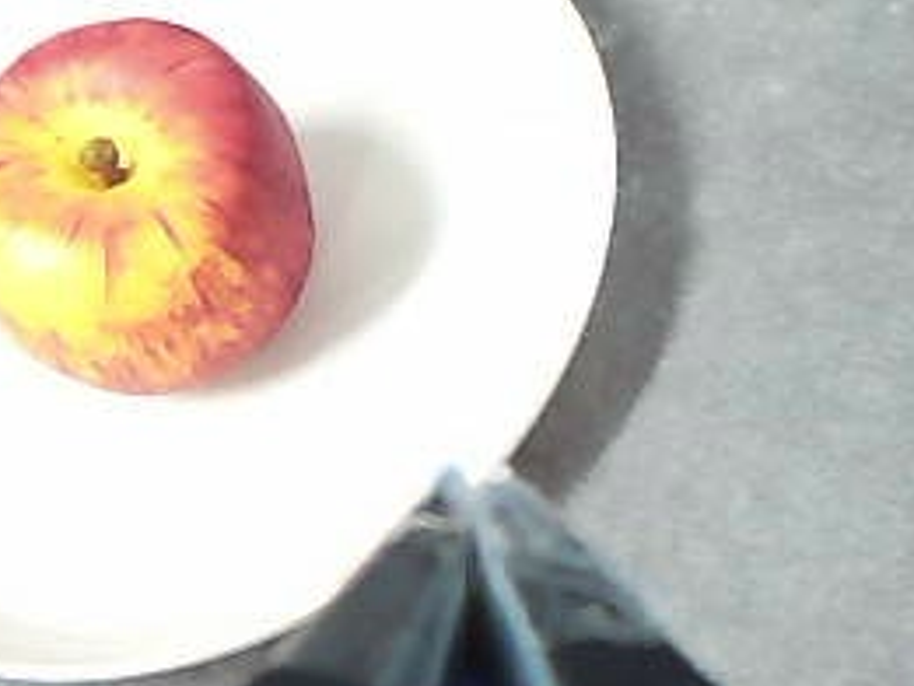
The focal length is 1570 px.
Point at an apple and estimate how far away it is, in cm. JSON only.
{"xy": [134, 229], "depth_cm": 28.8}
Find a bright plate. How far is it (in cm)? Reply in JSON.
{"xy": [1, 516], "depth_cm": 32.8}
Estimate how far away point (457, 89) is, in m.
0.36
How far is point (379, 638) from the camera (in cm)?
10.0
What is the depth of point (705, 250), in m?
0.33
